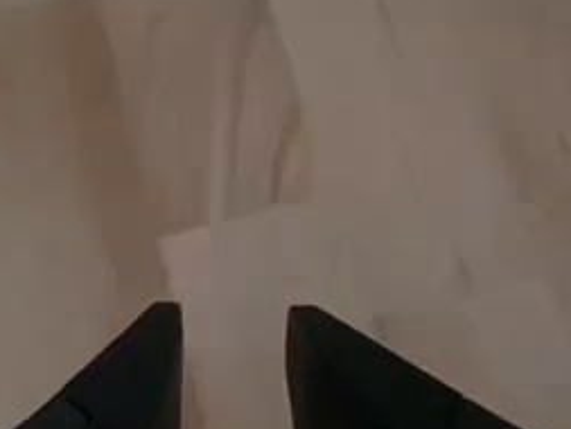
Report the depth value at pixel (125, 34). [millimeters] No need to be exact.

203

Give me the range from the camera to pixel (238, 16). [millimeters] No need to be exact.

205

Pixel (109, 141) and pixel (429, 418): distance? [millimeters] No need to be exact.

144

More than 300 mm between the camera and pixel (276, 57)? True or false?

false

